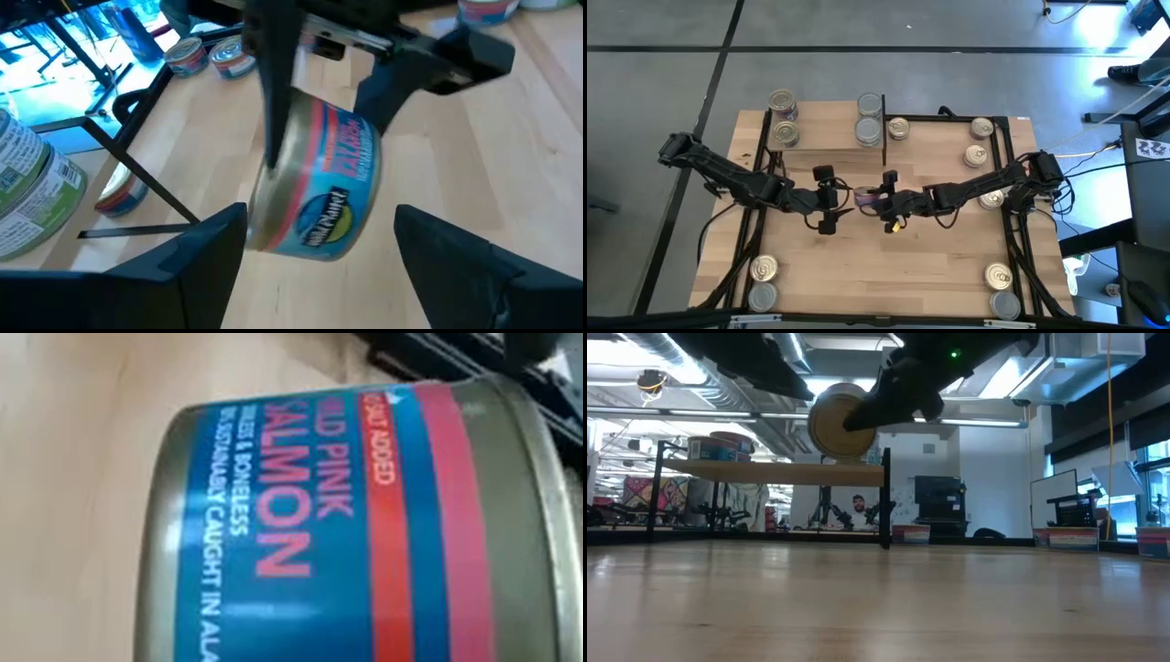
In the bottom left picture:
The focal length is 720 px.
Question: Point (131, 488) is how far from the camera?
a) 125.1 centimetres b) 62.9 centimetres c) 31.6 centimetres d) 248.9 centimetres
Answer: c

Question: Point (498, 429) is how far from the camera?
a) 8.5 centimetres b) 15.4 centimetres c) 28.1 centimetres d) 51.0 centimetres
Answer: a

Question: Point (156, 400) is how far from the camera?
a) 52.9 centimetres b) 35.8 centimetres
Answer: b

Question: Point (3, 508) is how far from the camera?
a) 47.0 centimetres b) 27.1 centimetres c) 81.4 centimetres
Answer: b

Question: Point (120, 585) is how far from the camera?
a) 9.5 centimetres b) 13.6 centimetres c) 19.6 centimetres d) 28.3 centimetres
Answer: d

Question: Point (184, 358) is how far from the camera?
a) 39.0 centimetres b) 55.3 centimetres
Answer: a

